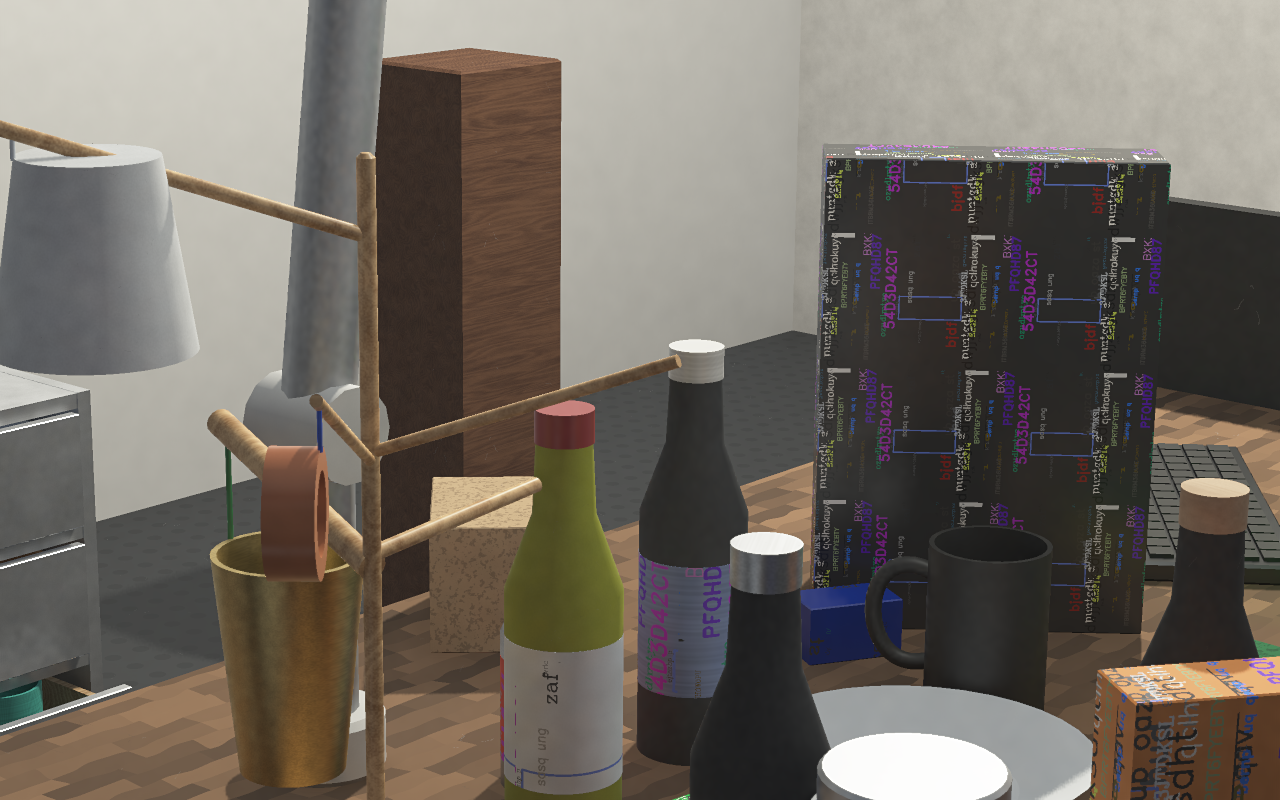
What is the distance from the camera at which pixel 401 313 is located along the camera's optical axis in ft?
11.19

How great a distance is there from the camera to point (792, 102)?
551.9cm

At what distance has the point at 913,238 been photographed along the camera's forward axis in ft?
5.16

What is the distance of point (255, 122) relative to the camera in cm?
437.4

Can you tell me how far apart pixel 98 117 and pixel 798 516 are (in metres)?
2.51

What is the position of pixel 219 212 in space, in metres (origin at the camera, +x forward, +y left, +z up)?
(4.348, 0.710, 0.317)

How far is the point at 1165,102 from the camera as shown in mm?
4961

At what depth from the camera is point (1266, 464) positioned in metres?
2.02

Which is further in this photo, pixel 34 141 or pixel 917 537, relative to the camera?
pixel 917 537

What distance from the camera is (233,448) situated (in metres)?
1.20

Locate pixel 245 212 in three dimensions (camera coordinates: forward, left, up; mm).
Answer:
(4392, 673, 320)

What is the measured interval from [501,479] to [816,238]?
3.95 metres

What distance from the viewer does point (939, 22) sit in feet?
17.27

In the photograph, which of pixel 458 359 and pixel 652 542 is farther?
pixel 458 359

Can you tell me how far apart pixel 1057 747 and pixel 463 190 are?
78.57 inches

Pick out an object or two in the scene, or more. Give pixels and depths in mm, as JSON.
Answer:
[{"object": "bottle", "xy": [686, 559], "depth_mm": 1389}]

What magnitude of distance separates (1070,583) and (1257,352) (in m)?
0.63

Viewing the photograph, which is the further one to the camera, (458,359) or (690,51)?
(690,51)
